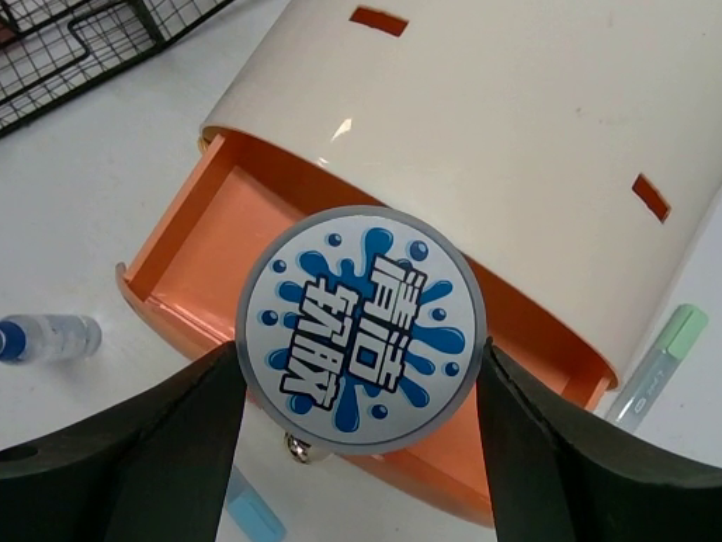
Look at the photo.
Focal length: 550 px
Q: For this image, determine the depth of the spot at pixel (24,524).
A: Around 5.7 cm
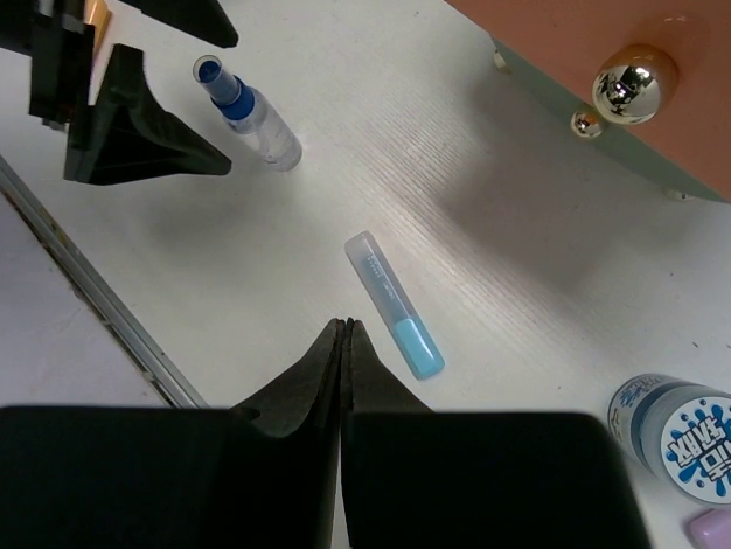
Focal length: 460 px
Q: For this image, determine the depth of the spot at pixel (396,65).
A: Around 36.8 cm
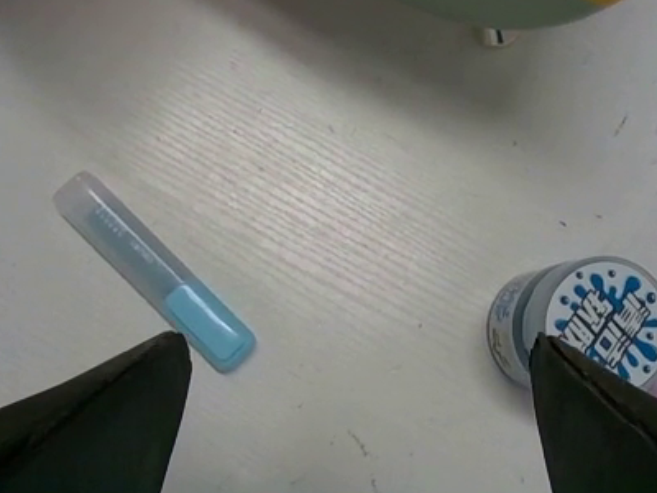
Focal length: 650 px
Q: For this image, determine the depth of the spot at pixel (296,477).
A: Around 31.8 cm
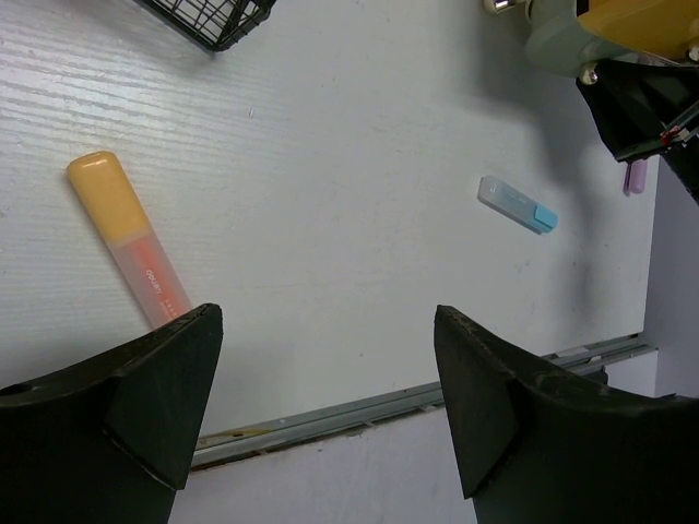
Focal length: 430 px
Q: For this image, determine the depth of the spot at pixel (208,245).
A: Around 25.9 cm
